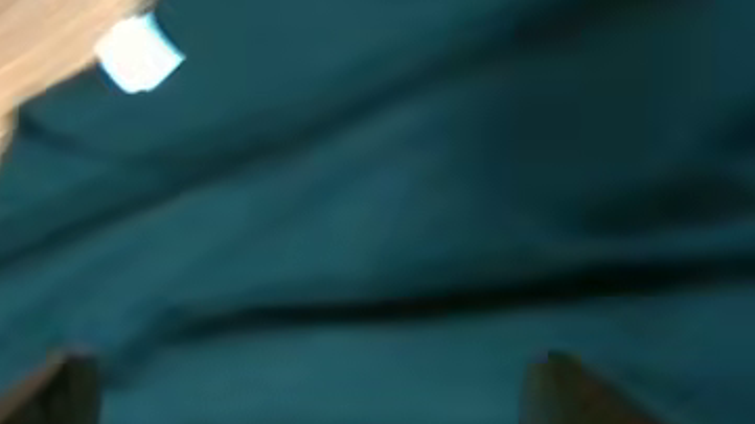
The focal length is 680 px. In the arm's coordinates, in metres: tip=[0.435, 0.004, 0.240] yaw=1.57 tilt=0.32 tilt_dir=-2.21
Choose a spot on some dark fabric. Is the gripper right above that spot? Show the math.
Dark fabric: at (523, 138)
Going straight down, the gripper lands at: (442, 90)
Gap right in the picture ≈ 0.039 m
Gap up in the picture ≈ -0.021 m
Picture right, in the arm's axes = (cos(yaw), sin(yaw)) = (cos(1.57), sin(1.57)) = (0.001, 1.000)
Picture up, in the arm's axes = (-sin(yaw), cos(yaw)) = (-1.000, 0.001)
Move = gap right * picture right + gap up * picture up = 0.039 * (0.001, 1.000) + (-0.021) * (-1.000, 0.001) = (0.021, 0.039) m
Target = tip + move = (0.435, 0.004) + (0.021, 0.039) = (0.456, 0.043) m
Length of the move = sqrt(0.021^2 + 0.039^2) = 0.044 m
Lined up (within 0.02 m)? 0.044 >= 0.02, so no
